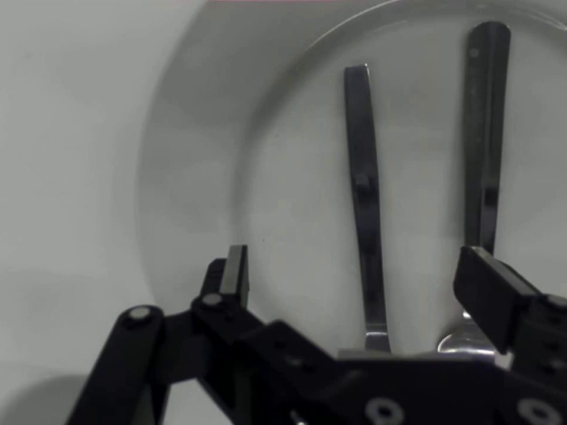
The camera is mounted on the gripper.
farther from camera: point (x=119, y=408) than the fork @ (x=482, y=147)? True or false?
False.

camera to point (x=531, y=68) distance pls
17.0cm.

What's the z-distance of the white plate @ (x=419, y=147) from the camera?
17.9cm.

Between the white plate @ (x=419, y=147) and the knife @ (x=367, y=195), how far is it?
3.0cm.

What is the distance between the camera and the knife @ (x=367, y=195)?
18.2cm.

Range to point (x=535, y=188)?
17.8cm.

